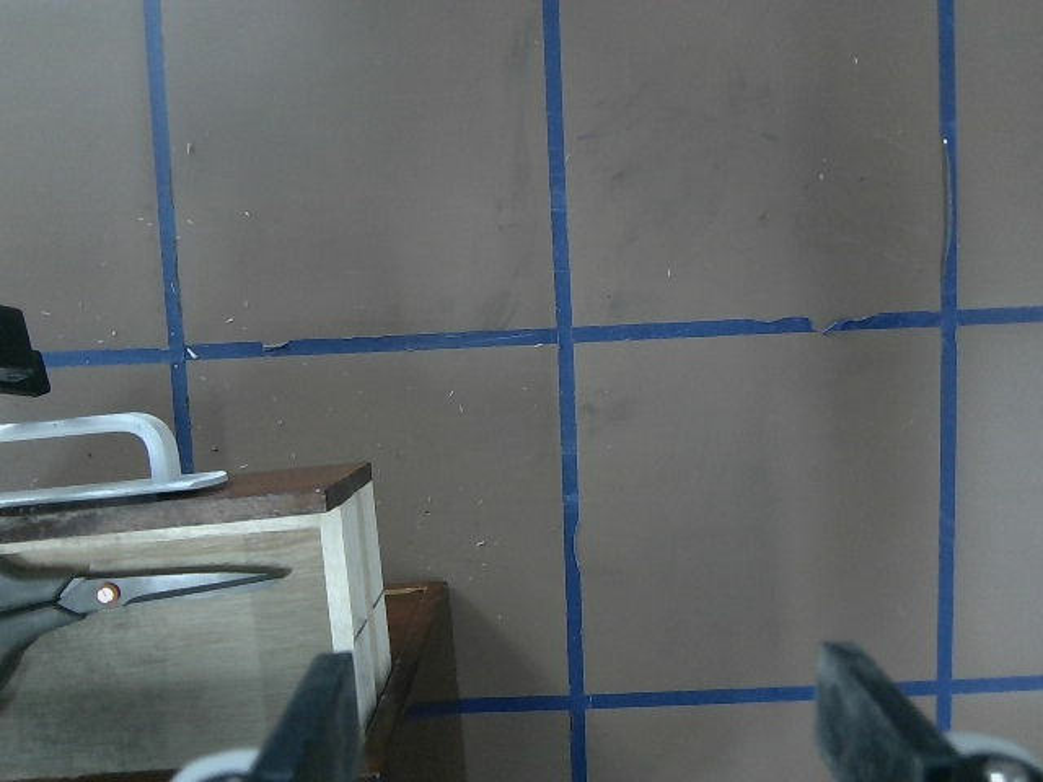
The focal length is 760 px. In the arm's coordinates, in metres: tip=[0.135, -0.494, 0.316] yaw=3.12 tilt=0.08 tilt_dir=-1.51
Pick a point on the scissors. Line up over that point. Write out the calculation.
Scissors: pixel (41, 601)
Spot straight below the gripper: (552, 473)
Error right in the image ~ -0.215 m
Error up in the image ~ -0.028 m
Image right, in the arm's axes = (cos(yaw), sin(yaw)) = (cos(3.12), sin(3.12)) = (-1.000, 0.022)
Image up, in the arm's axes = (-sin(yaw), cos(yaw)) = (-0.022, -1.000)
Move = error right * image right + error up * image up = -0.215 * (-1.000, 0.022) + (-0.028) * (-0.022, -1.000) = (0.216, 0.023) m
Target = tip + move = (0.135, -0.494) + (0.216, 0.023) = (0.351, -0.471) m
Distance to move = sqrt(0.216**2 + 0.023**2) = 0.217 m
Already lined up (within 0.02 m)? 0.217 >= 0.02, so no
